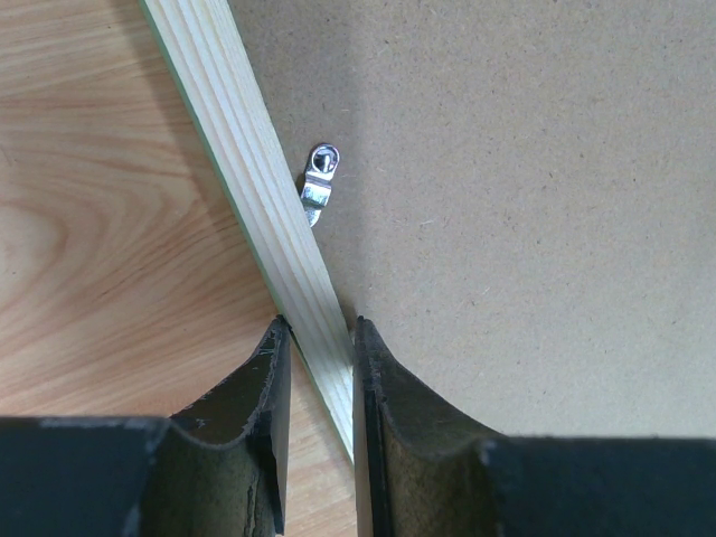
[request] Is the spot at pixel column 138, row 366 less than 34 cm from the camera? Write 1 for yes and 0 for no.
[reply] 1
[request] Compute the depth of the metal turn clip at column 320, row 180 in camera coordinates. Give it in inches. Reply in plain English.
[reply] The depth of the metal turn clip at column 320, row 180 is 5.2 in.
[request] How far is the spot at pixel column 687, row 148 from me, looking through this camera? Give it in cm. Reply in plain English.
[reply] The range from the camera to the spot at pixel column 687, row 148 is 18.5 cm.
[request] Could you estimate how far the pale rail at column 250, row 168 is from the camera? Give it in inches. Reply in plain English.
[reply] Looking through the camera, the pale rail at column 250, row 168 is about 4.7 in away.
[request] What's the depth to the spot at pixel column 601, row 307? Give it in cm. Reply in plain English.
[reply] Measured from the camera, the spot at pixel column 601, row 307 is 20.2 cm away.
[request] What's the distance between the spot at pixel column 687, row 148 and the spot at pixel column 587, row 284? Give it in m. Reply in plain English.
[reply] Measured point to point, the spot at pixel column 687, row 148 and the spot at pixel column 587, row 284 are 0.061 m apart.
